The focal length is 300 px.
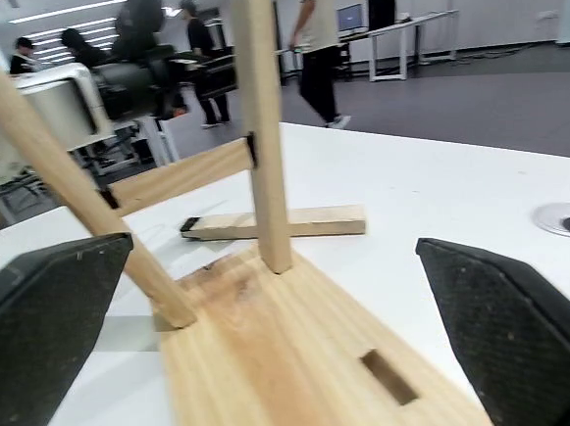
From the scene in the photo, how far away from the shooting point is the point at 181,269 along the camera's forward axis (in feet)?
1.071

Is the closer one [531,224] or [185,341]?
[185,341]

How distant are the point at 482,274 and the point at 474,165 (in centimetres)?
39.0

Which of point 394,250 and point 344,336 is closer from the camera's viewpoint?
point 344,336

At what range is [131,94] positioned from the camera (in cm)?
26.4

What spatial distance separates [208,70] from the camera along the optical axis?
0.291m

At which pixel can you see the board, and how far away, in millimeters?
[288, 363], 188 millimeters

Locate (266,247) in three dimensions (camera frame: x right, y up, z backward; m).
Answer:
(-0.018, -0.032, -0.276)

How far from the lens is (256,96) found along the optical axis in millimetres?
220

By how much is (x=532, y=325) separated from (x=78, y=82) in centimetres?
29.1

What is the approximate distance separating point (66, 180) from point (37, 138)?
26mm

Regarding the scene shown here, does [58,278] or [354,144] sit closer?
[58,278]

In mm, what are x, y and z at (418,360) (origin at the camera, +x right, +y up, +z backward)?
(75, -84, -167)

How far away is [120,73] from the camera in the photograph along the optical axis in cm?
26.0

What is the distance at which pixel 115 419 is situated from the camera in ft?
0.635

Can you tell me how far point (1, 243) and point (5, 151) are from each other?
1.464 feet

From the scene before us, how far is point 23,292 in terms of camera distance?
0.179 ft

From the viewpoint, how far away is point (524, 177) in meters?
0.345
